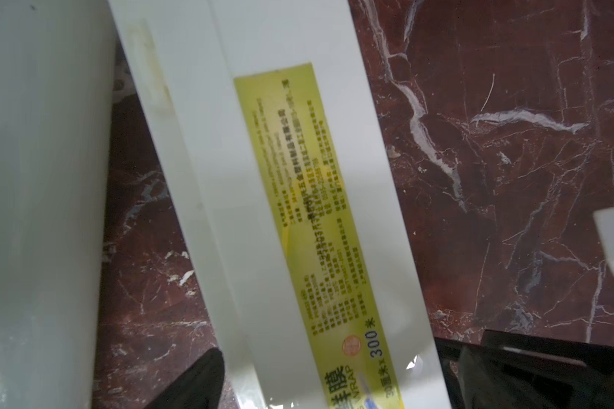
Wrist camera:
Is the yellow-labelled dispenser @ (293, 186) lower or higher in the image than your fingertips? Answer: Higher.
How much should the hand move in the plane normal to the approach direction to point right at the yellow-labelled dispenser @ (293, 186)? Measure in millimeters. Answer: 18 mm to the left / 55 mm up.
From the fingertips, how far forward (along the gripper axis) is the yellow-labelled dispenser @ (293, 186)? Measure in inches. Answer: About 1.0 in.
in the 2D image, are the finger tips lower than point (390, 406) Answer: No.
